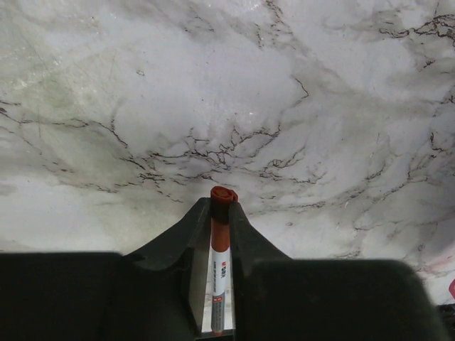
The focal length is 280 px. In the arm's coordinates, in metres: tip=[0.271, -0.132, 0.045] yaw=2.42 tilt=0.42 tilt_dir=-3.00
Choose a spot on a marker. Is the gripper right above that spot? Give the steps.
Marker: pixel (219, 259)
Going straight down, the gripper lands at: (204, 177)
Error right in the picture ≈ 0.000 m
Error up in the picture ≈ -0.036 m
Picture right, in the arm's axes = (cos(yaw), sin(yaw)) = (cos(2.42), sin(2.42)) = (-0.751, 0.661)
Picture up, in the arm's axes = (-sin(yaw), cos(yaw)) = (-0.661, -0.751)
Move = error right × picture right + error up × picture up = 0.000 × (-0.751, 0.661) + (-0.036) × (-0.661, -0.751) = (0.024, 0.027) m
New position = tip + move = (0.271, -0.132) + (0.024, 0.027) = (0.295, -0.105) m
Length of the move = √(0.024² + 0.027²) = 0.036 m
Lined up (within 0.02 m)? 0.036 ≥ 0.02, so no
